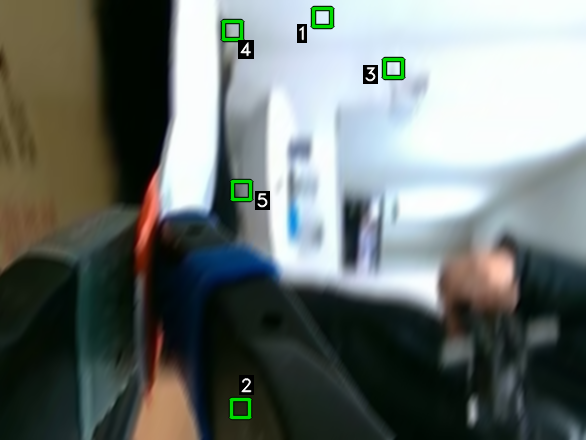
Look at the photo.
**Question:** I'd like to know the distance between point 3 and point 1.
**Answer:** Roughly 1.2 ft

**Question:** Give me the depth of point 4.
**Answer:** Roughly 7.8 ft

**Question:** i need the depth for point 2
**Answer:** Roughly 0.3 ft

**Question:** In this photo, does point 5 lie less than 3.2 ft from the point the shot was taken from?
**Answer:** No

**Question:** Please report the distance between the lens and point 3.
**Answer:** Roughly 8.4 ft

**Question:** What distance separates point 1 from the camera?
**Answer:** Roughly 7.6 ft

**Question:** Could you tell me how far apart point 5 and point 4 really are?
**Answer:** Roughly 1.9 ft

